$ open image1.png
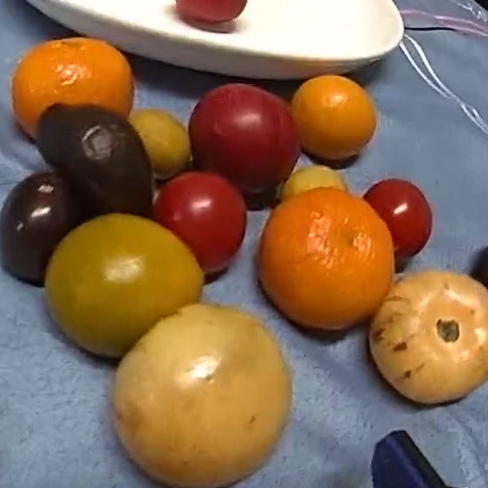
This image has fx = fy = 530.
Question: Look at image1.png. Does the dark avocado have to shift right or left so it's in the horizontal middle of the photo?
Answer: Right.

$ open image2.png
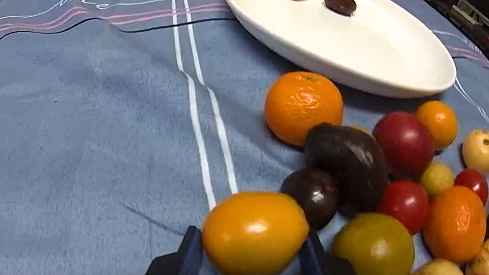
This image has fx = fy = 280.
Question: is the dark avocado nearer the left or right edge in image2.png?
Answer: Right.

